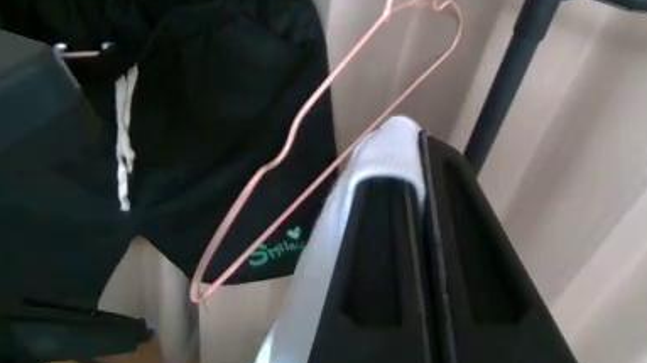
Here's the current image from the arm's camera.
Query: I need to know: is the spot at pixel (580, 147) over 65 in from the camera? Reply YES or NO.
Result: NO.
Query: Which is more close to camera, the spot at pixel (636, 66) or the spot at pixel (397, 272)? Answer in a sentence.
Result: Of the spot at pixel (636, 66) and the spot at pixel (397, 272), the one in front from the camera's view is the spot at pixel (397, 272).
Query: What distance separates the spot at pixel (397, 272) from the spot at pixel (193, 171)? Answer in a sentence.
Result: Taking depth into account, the spot at pixel (397, 272) and the spot at pixel (193, 171) are 24.0 in apart.
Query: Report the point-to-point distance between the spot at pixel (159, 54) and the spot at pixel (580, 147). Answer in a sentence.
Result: The 3D distance between the spot at pixel (159, 54) and the spot at pixel (580, 147) comes to 19.5 in.
